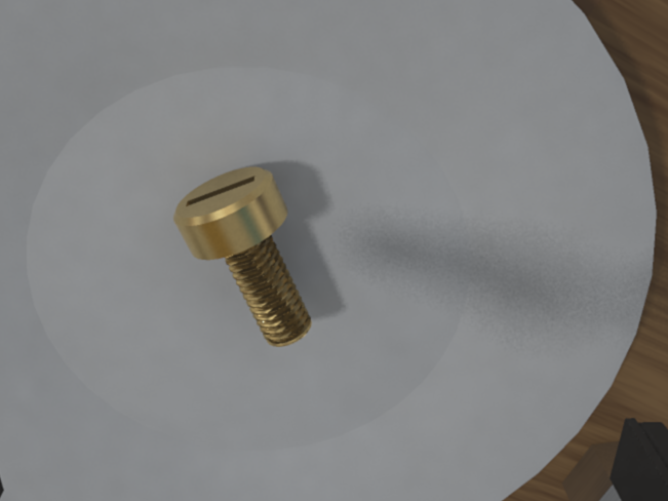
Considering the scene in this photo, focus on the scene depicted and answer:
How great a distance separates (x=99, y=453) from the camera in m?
0.247

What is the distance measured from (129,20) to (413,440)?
0.562ft

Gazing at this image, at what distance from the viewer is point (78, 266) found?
21.7 cm

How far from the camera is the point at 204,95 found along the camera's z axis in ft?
0.636

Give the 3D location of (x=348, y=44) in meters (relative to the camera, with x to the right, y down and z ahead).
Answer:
(0.004, -0.056, 0.186)

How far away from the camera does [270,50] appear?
0.187 meters

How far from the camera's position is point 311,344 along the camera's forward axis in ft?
0.774

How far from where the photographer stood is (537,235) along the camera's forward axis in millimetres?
214

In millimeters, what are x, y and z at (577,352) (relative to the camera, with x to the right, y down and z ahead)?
(81, 34, 230)

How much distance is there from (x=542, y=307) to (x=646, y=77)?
0.251 ft

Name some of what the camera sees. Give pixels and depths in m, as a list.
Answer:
- bolt (237, 226): 0.180 m
- plate (392, 240): 0.219 m

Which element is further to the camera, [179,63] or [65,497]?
[65,497]

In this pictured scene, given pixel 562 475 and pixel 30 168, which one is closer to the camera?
pixel 30 168

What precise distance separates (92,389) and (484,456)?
0.143m

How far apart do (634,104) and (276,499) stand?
0.186 metres

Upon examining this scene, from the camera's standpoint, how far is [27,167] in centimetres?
19.9

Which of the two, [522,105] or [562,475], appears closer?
[522,105]

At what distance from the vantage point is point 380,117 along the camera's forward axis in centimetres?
20.0
